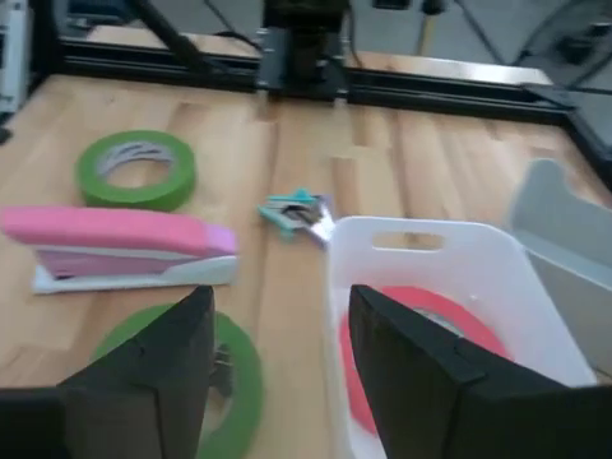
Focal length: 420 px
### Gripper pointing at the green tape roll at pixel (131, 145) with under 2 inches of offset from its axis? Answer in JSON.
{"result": false}

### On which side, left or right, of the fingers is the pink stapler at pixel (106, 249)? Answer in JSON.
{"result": "left"}

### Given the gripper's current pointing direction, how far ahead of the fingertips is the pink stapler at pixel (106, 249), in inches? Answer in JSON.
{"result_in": 7.4}

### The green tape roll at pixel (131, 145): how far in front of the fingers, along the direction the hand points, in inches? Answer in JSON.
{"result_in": 14.3}

